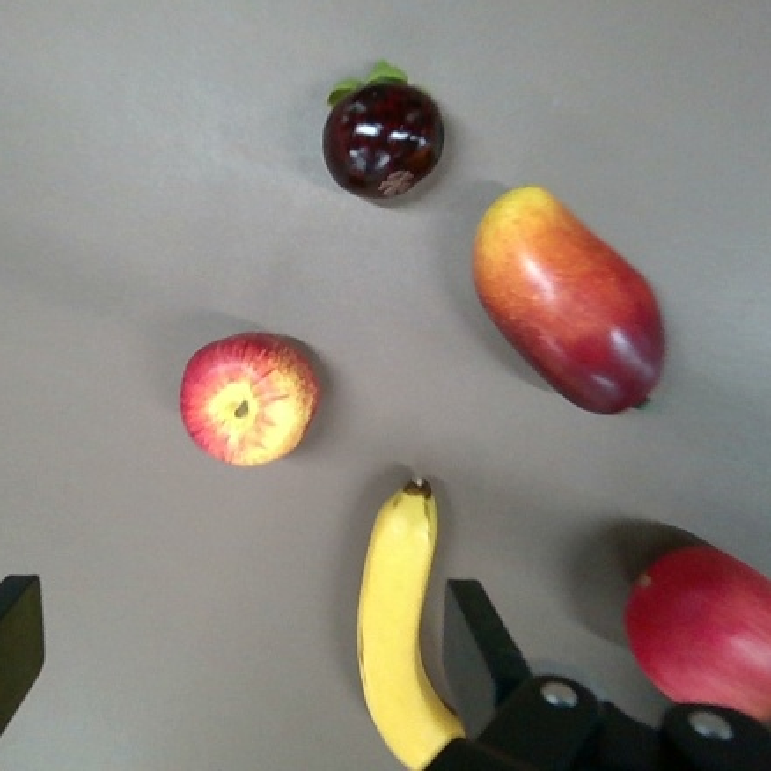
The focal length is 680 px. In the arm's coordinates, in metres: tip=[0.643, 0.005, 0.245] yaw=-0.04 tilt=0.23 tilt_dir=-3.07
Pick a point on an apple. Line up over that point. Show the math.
Apple: at (247, 400)
Spot straight below the gripper: (363, 413)
Error right in the picture ≈ -0.053 m
Error up in the picture ≈ 0.018 m
Picture right, in the arm's axes = (cos(yaw), sin(yaw)) = (cos(-0.04), sin(-0.04)) = (0.999, -0.040)
Picture up, in the arm's axes = (-sin(yaw), cos(yaw)) = (0.040, 0.999)
Move = error right × picture right + error up × picture up = -0.053 × (0.999, -0.040) + 0.018 × (0.040, 0.999) = (-0.052, 0.020) m
Goal = tip + move = (0.643, 0.005) + (-0.052, 0.020) = (0.591, 0.025) m
Distance to move = √((-0.052)² + 0.020²) = 0.056 m
Lined up before the move (within 0.02 m)? 0.056 ≥ 0.02, so no
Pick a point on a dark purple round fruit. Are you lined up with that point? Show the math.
Dark purple round fruit: at (382, 139)
Spot straight below the gripper: (363, 413)
Error right in the picture ≈ 0.017 m
Error up in the picture ≈ 0.146 m
Picture right, in the arm's axes = (cos(yaw), sin(yaw)) = (cos(-0.04), sin(-0.04)) = (0.999, -0.040)
Picture up, in the arm's axes = (-sin(yaw), cos(yaw)) = (0.040, 0.999)
Move = error right × picture right + error up × picture up = 0.017 × (0.999, -0.040) + 0.146 × (0.040, 0.999) = (0.023, 0.145) m
Goal = tip + move = (0.643, 0.005) + (0.023, 0.145) = (0.666, 0.150) m
Distance to move = √(0.023² + 0.145²) = 0.147 m
Lined up (within 0.02 m)? 0.147 ≥ 0.02, so no
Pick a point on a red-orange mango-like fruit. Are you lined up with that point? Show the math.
Red-orange mango-like fruit: at (569, 296)
Spot straight below the gripper: (363, 413)
Error right in the picture ≈ 0.103 m
Error up in the picture ≈ 0.069 m
Picture right, in the arm's axes = (cos(yaw), sin(yaw)) = (cos(-0.04), sin(-0.04)) = (0.999, -0.040)
Picture up, in the arm's axes = (-sin(yaw), cos(yaw)) = (0.040, 0.999)
Move = error right × picture right + error up × picture up = 0.103 × (0.999, -0.040) + 0.069 × (0.040, 0.999) = (0.106, 0.065) m
Goal = tip + move = (0.643, 0.005) + (0.106, 0.065) = (0.749, 0.070) m
Distance to move = √(0.106² + 0.065²) = 0.124 m
Lined up (within 0.02 m)? 0.124 ≥ 0.02, so no
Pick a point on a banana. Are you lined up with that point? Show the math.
Banana: at (402, 629)
Spot straight below the gripper: (363, 413)
Error right in the picture ≈ 0.025 m
Error up in the picture ≈ -0.117 m
Picture right, in the arm's axes = (cos(yaw), sin(yaw)) = (cos(-0.04), sin(-0.04)) = (0.999, -0.040)
Picture up, in the arm's axes = (-sin(yaw), cos(yaw)) = (0.040, 0.999)
Move = error right × picture right + error up × picture up = 0.025 × (0.999, -0.040) + (-0.117) × (0.040, 0.999) = (0.020, -0.118) m
Goal = tip + move = (0.643, 0.005) + (0.020, -0.118) = (0.663, -0.113) m
Distance to move = √(0.020² + (-0.118)²) = 0.120 m
Lined up (within 0.02 m)? 0.120 ≥ 0.02, so no
